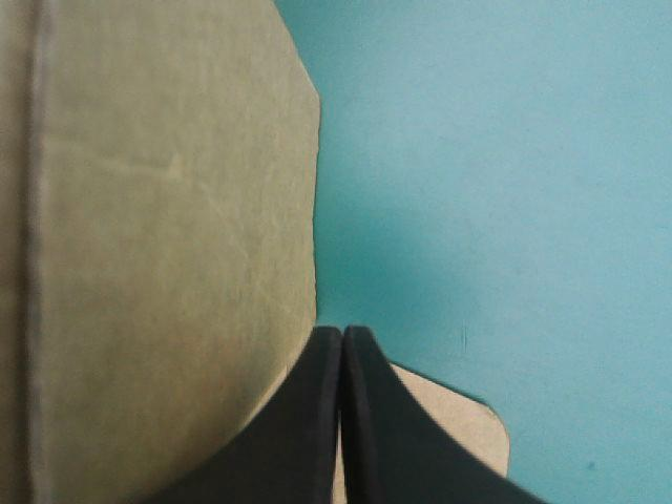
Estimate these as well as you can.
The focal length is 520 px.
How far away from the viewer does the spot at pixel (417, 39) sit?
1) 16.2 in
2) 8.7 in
2
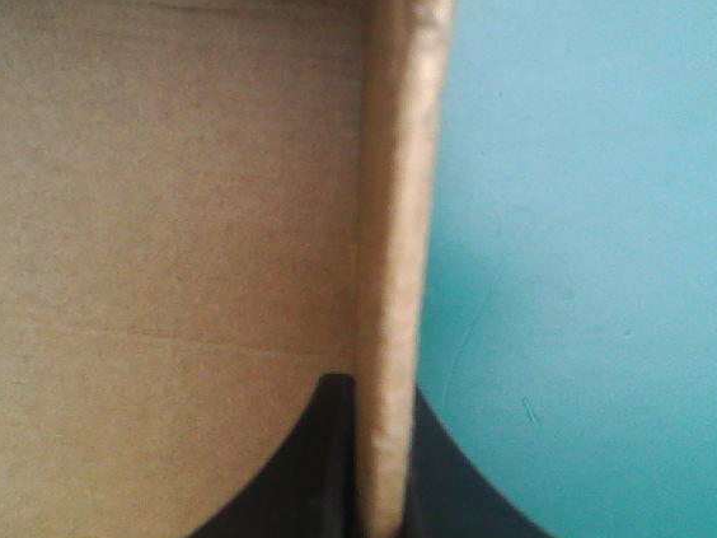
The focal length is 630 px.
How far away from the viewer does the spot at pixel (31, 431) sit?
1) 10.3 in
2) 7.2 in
2
